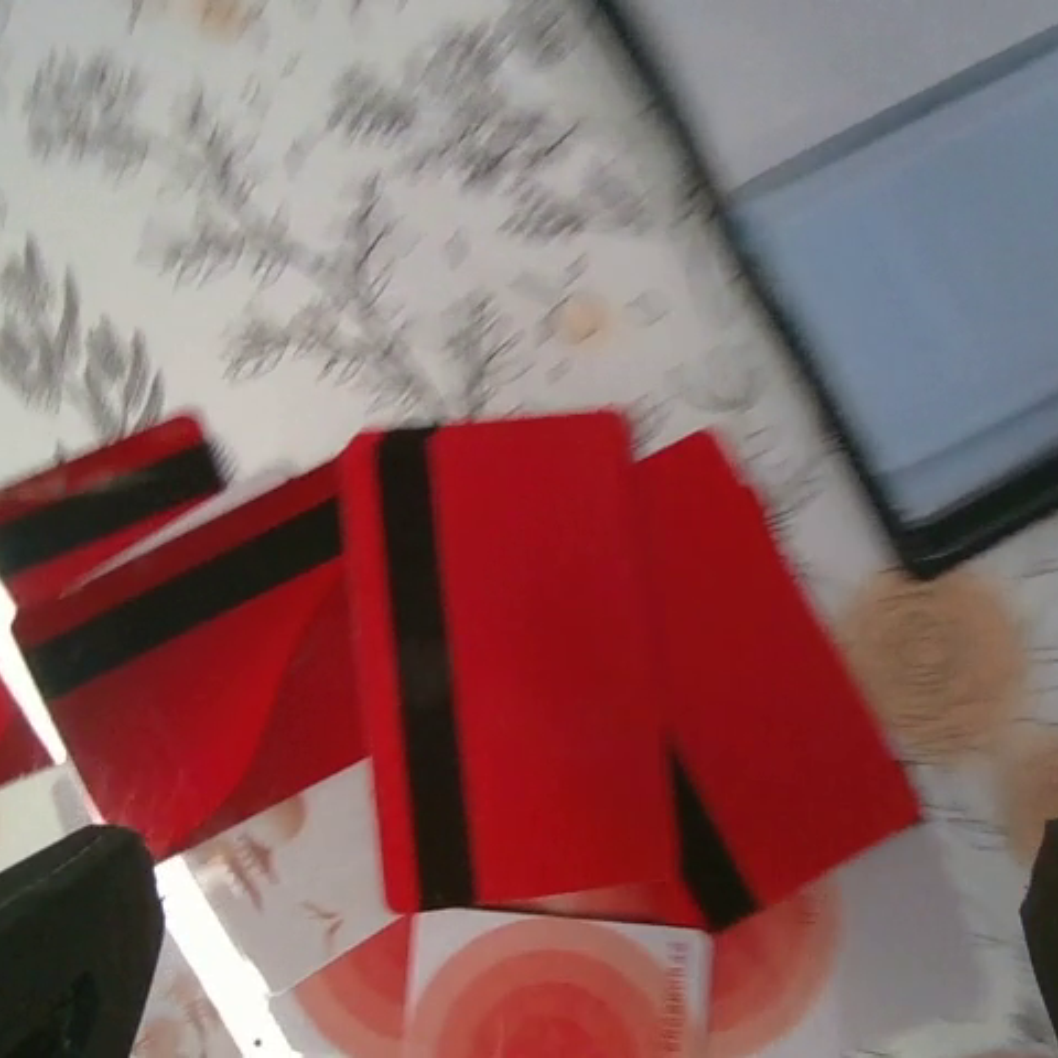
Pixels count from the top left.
**What gripper opening do I need for the red card @ x=497, y=583 in mm? Just the number.**
55

**Can u tell how long the red card @ x=497, y=583 is
Use mm. Just the number.**
90

**Say the depth of the red card @ x=497, y=583. Use mm. Just the number.**
182

